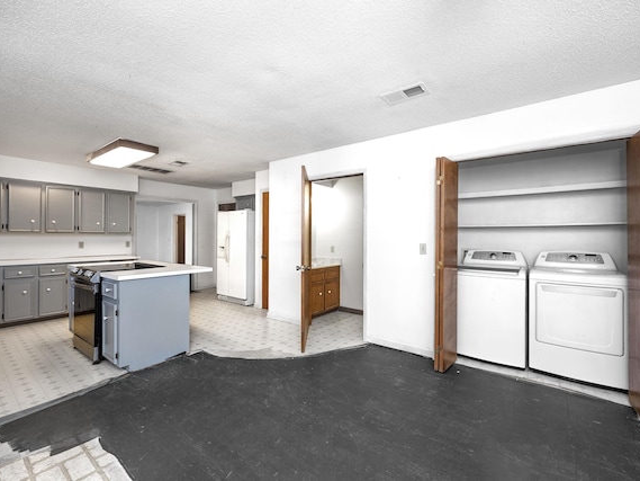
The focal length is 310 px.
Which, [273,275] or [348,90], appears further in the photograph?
[273,275]

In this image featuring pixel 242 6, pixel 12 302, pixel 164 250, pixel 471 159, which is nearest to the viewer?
pixel 242 6

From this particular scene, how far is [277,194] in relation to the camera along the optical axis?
479 centimetres

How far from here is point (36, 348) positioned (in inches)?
144

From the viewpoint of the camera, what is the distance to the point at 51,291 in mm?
4862

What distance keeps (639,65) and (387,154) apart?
2089mm

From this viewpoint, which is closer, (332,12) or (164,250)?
(332,12)

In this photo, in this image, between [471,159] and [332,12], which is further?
[471,159]

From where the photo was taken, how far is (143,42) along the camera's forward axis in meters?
1.89

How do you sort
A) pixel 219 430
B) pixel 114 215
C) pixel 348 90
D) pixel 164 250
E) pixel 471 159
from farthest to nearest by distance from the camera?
pixel 164 250, pixel 114 215, pixel 471 159, pixel 348 90, pixel 219 430

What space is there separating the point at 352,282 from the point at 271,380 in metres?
2.63

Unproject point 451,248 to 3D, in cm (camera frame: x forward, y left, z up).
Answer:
(301, -131, -8)

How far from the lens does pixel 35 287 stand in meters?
4.72

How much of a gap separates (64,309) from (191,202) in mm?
3104

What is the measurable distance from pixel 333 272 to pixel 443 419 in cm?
310

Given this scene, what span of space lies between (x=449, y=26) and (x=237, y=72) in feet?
4.64

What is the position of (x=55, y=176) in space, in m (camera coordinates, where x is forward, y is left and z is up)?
(5.03, 4.19, 1.02)

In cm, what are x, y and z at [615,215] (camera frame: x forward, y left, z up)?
(290, -289, 24)

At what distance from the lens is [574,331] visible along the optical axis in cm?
263

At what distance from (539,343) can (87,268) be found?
4677mm

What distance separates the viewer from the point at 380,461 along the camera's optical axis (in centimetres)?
178

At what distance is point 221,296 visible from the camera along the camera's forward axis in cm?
633

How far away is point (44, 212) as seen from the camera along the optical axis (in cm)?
494
